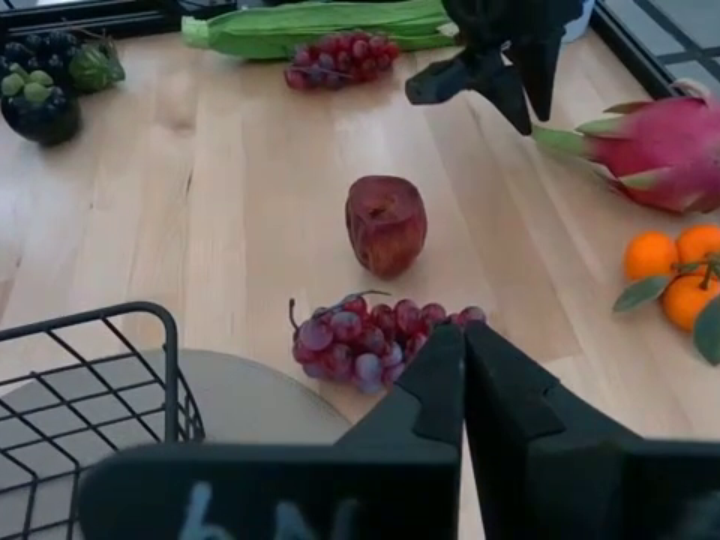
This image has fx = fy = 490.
(1) Looking at this photo, what's the depth of the point at (60, 305)?
A) 824 mm
B) 404 mm
C) 198 mm
Solution: B) 404 mm
(2) nearer the camera? the point at (393, 252) or the point at (317, 176)
A) the point at (393, 252)
B) the point at (317, 176)
Solution: A) the point at (393, 252)
(3) What's the depth to the point at (44, 305)?
A) 406 mm
B) 222 mm
Solution: A) 406 mm
(4) need distance the point at (675, 240) to the point at (60, 305)
A) 487 mm
B) 694 mm
Solution: A) 487 mm
(5) Quick one: depth of the point at (41, 233)?
A) 1231 mm
B) 748 mm
C) 455 mm
Solution: C) 455 mm
(6) From the camera, how far is the point at (114, 422)?
A) 80 mm
B) 164 mm
C) 336 mm
D) 687 mm
Solution: C) 336 mm
